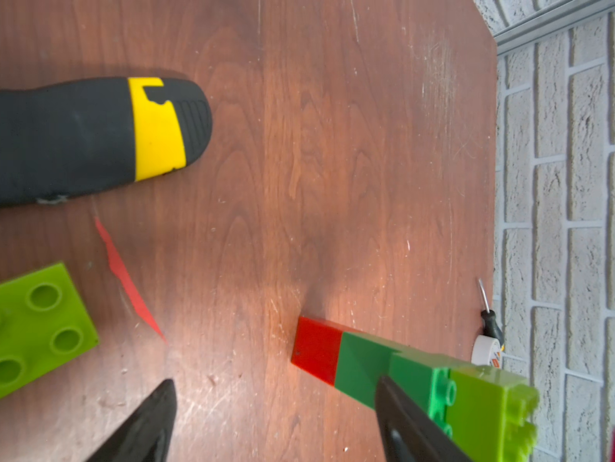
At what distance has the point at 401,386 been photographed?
0.388 feet

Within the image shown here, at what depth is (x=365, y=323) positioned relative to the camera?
0.246m

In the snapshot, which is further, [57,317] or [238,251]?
[238,251]

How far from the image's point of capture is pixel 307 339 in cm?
17.7

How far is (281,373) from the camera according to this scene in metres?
0.176

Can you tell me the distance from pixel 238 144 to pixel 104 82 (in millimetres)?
70

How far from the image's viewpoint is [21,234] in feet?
0.281

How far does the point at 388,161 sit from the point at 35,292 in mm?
276

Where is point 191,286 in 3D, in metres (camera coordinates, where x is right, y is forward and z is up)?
(-0.062, 0.132, -0.028)

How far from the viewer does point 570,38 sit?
0.558 m

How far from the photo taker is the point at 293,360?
0.181 m

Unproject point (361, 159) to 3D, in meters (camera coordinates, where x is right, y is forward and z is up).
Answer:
(0.048, 0.244, 0.060)

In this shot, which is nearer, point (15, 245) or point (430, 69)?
point (15, 245)

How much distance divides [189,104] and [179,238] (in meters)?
0.061

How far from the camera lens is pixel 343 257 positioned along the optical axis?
22.4cm

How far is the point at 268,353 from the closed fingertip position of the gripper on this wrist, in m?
0.079

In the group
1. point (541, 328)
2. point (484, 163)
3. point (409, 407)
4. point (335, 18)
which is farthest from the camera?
point (541, 328)

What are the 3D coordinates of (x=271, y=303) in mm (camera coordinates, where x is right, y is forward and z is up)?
(-25, 169, -45)

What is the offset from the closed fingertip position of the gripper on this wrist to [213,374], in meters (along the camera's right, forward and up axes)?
(-0.043, 0.047, -0.023)

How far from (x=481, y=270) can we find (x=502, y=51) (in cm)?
44.9

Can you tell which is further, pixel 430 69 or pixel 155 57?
pixel 430 69

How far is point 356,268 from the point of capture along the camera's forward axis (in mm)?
237

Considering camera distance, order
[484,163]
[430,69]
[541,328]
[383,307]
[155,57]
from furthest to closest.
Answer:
[541,328]
[484,163]
[430,69]
[383,307]
[155,57]

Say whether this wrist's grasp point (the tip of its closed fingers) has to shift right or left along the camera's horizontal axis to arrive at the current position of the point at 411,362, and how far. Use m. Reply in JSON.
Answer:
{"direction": "right", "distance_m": 0.056}

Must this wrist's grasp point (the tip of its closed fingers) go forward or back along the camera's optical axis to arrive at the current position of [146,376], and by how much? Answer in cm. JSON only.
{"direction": "forward", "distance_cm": 2.2}

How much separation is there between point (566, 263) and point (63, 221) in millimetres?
745

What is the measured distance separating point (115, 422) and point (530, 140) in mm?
763
